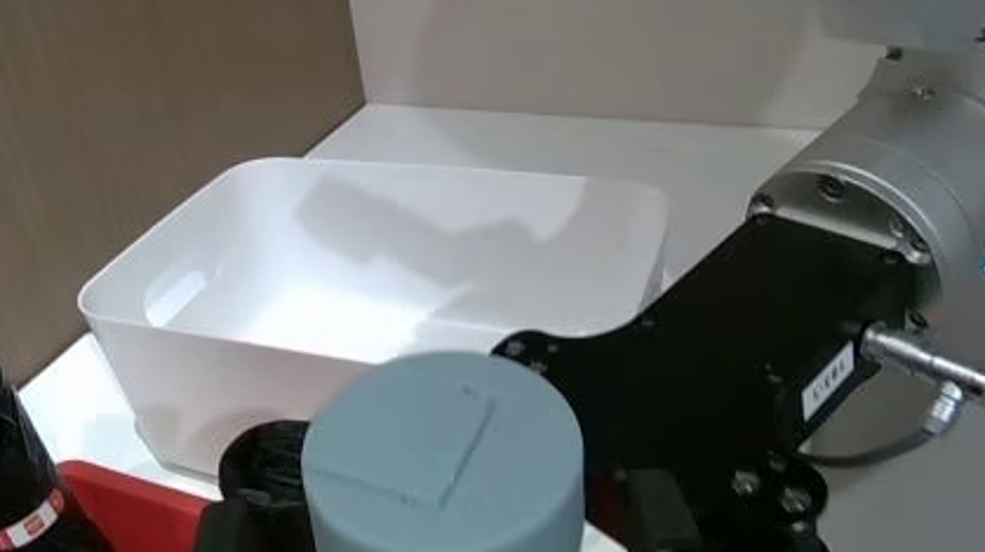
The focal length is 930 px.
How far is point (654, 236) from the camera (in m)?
0.537
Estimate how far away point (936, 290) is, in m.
0.235
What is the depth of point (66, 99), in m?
0.648
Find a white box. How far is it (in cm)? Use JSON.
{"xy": [299, 273], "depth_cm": 66.3}
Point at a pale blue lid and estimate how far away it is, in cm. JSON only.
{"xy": [440, 461], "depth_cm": 15.0}
